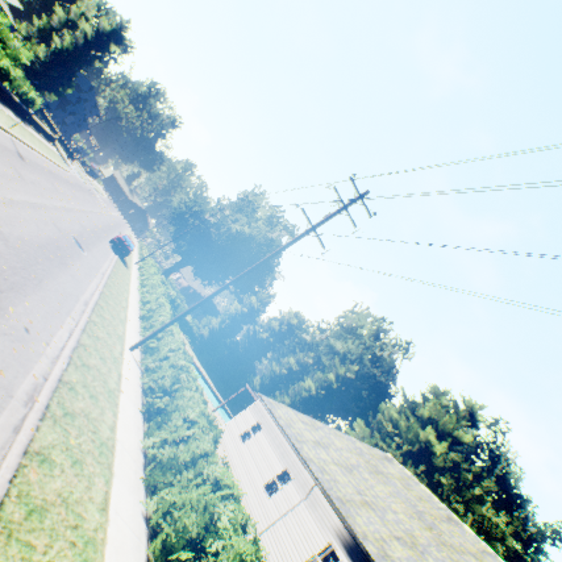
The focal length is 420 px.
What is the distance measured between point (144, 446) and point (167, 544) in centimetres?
354

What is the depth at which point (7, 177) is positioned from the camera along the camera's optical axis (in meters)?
14.4

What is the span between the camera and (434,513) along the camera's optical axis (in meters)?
20.8

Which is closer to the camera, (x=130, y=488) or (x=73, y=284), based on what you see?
(x=130, y=488)

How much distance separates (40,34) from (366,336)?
2731 inches

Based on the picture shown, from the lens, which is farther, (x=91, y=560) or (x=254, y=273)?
(x=254, y=273)

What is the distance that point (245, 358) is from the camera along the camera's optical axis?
5252 centimetres

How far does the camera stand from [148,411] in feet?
40.9

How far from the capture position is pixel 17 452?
216 inches

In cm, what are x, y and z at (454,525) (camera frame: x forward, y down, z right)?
(2035, 1090, 764)

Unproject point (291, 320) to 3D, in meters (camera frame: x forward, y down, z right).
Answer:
(54.43, 4.90, 1.06)

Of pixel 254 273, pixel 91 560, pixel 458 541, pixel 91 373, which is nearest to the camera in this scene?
pixel 91 560

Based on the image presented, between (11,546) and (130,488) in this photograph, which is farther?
(130,488)

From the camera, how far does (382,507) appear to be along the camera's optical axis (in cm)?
1946

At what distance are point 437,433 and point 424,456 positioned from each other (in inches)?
121

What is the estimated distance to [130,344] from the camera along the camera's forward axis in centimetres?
1700

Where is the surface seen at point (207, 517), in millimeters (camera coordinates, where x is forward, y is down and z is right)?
(7442, 4071, -1314)

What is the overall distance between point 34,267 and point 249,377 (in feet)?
146

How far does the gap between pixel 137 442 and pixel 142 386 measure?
4.32 metres

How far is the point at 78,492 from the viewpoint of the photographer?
6.39 meters

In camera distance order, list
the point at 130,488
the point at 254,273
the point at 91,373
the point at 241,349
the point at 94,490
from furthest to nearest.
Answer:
the point at 254,273 → the point at 241,349 → the point at 91,373 → the point at 130,488 → the point at 94,490

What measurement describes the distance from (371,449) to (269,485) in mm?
6510

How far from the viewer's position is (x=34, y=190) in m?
17.8
